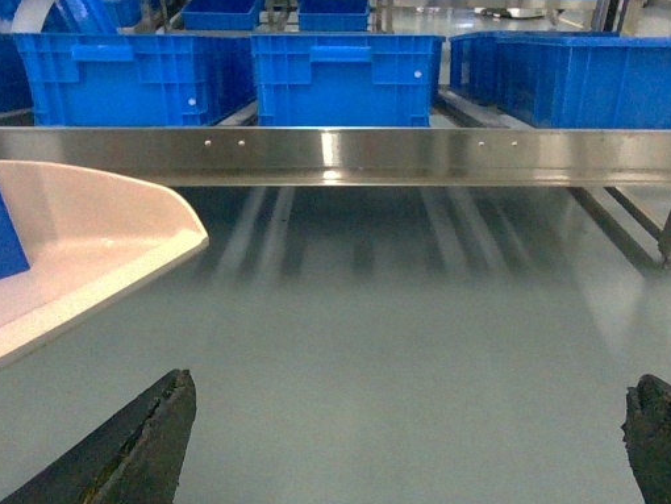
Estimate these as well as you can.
camera depth of the surface at (91,307): 25cm
camera depth of the surface at (534,291): 113cm
camera depth of the surface at (647,387): 10cm
camera depth of the surface at (547,99): 97cm
camera depth of the surface at (611,91): 91cm
